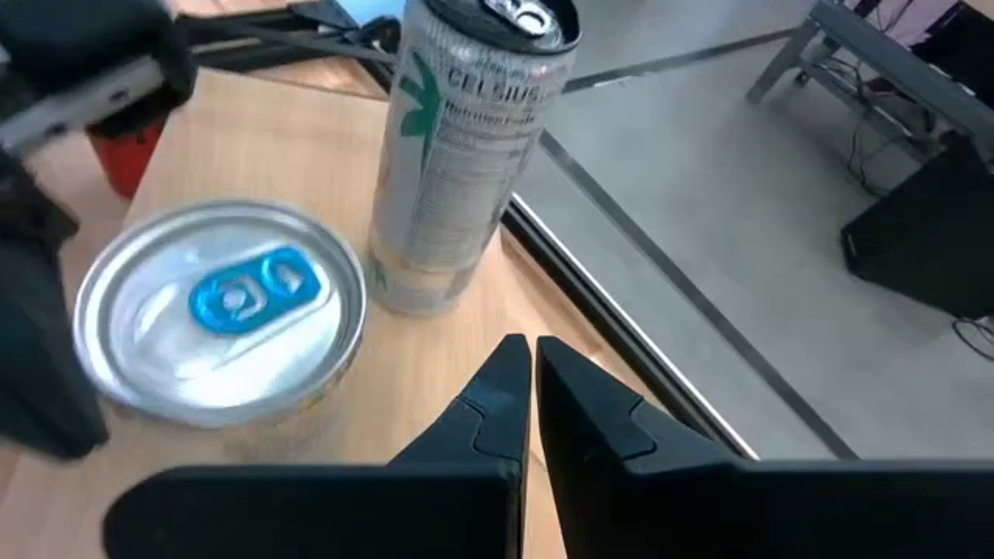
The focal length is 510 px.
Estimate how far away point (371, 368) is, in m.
0.240
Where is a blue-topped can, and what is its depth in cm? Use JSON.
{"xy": [208, 295], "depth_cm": 15.5}
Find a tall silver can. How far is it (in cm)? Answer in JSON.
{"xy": [488, 48], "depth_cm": 14.2}
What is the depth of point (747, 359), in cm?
162.8
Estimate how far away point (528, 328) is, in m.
0.448
